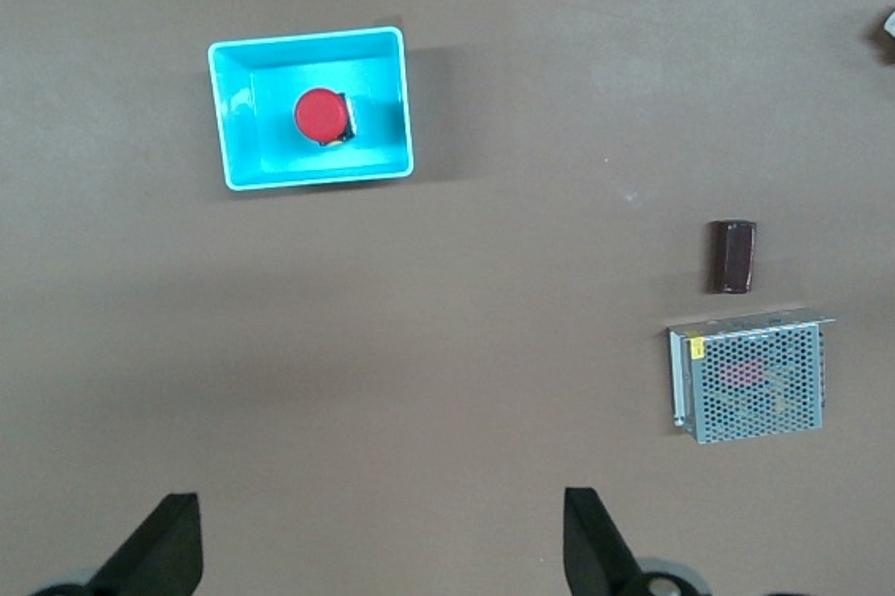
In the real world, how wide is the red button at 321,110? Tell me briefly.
Close to 4.0 cm.
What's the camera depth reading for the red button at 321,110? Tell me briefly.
45.4 cm, roughly.
